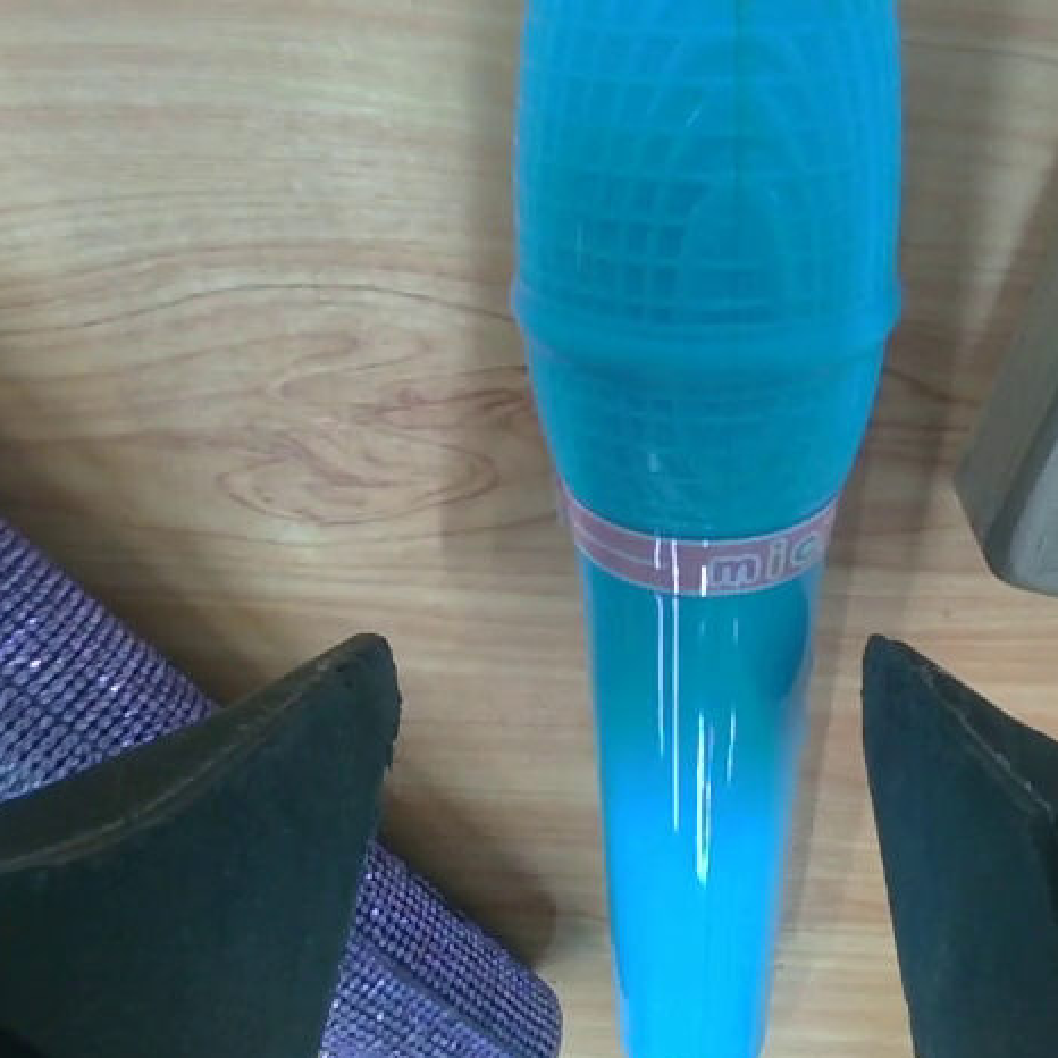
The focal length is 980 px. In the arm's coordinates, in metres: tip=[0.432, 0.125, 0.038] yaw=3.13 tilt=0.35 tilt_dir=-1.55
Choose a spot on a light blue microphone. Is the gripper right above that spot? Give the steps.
Light blue microphone: pixel (704, 455)
Where the gripper would land: (616, 657)
Offset right in the image ~ 0.011 m
Offset up in the image ~ 0.044 m
Image right, in the arm's axes = (cos(yaw), sin(yaw)) = (cos(3.13), sin(3.13)) = (-1.000, 0.012)
Image up, in the arm's axes = (-sin(yaw), cos(yaw)) = (-0.012, -1.000)
Move = offset right * image right + offset up * image up = 0.011 * (-1.000, 0.012) + 0.044 * (-0.012, -1.000) = (-0.012, -0.044) m
Target = tip + move = (0.432, 0.125) + (-0.012, -0.044) = (0.420, 0.081) m
Length of the move = sqrt((-0.012)**2 + (-0.044)**2) = 0.046 m
Lined up (within 0.02 m)? 0.046 >= 0.02, so no
